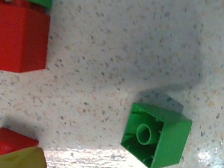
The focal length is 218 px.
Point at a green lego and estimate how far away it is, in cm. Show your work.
Pixel: (156, 134)
Edge pixels: (125, 127), (184, 147)
Size in pixels = sqrt((184 - 125)^2 + (147 - 127)^2) = 62 px
Real size ≈ 4.1 cm
Distance from the camera = focal length * real size / size in pixels = 218 * 4.1 / 62 = 14.4 cm
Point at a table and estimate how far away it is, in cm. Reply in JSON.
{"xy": [126, 25], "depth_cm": 15.0}
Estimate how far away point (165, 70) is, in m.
0.152
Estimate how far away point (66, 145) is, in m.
0.162
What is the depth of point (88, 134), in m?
0.160
